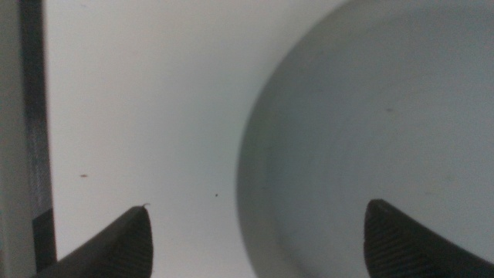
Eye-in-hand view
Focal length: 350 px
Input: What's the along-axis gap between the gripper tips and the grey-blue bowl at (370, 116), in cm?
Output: 5.7 cm.
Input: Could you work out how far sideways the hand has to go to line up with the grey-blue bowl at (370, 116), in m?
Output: Approximately 0.054 m to the right.
